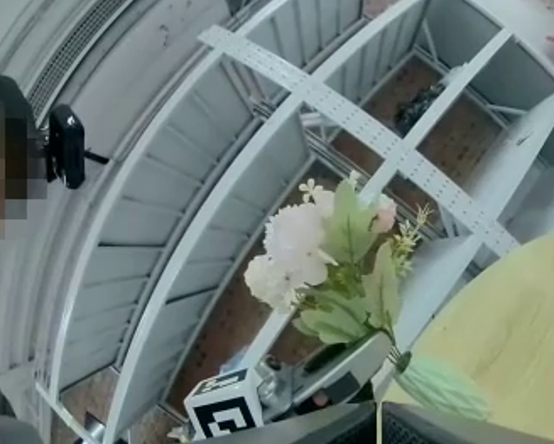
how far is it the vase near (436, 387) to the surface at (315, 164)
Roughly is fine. 1462 mm
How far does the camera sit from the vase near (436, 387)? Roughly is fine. 172 mm
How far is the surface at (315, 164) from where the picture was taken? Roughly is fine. 1545 mm
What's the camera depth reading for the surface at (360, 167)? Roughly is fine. 1406 mm
